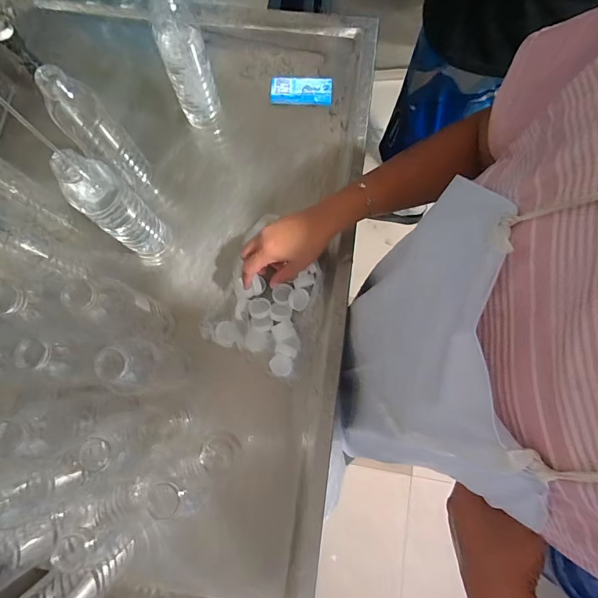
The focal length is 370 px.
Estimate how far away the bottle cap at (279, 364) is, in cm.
51.3
